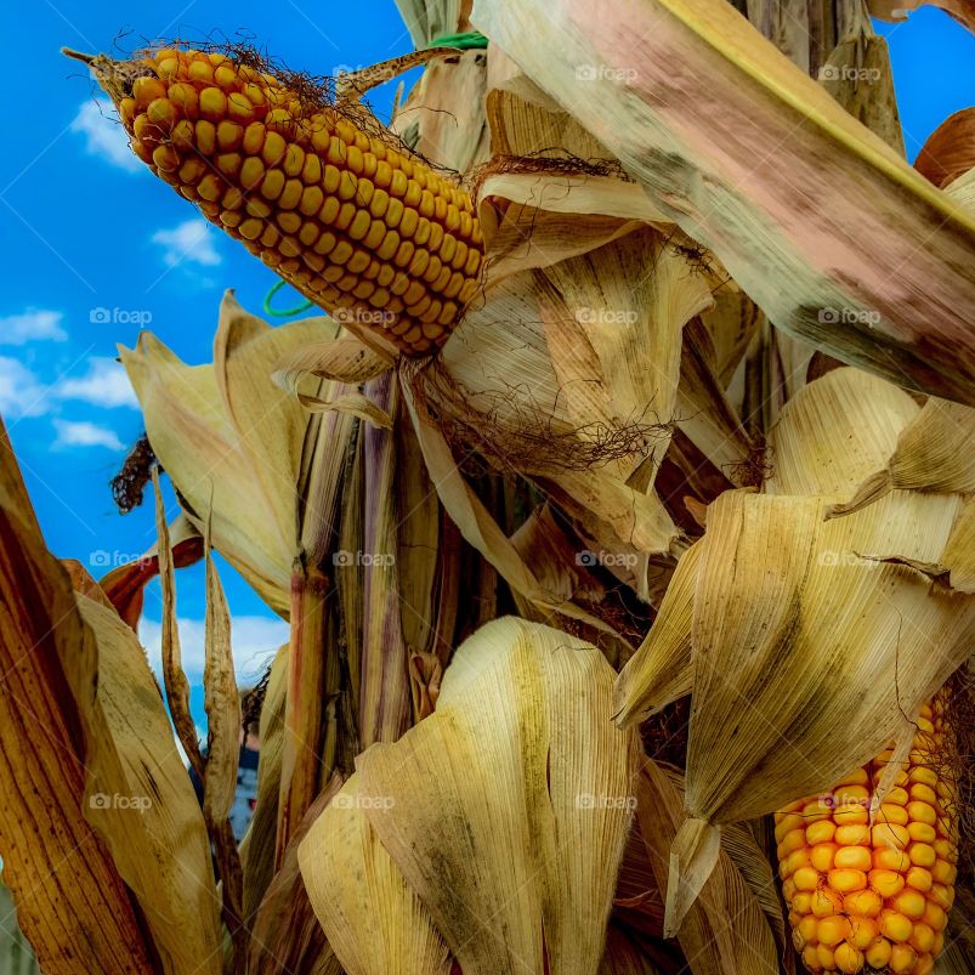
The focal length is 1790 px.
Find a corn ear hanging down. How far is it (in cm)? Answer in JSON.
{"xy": [305, 191], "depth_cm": 50.4}
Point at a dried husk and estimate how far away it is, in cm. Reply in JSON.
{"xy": [514, 820], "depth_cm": 47.7}
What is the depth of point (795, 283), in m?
0.442
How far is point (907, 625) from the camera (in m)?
0.480
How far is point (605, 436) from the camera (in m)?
0.548
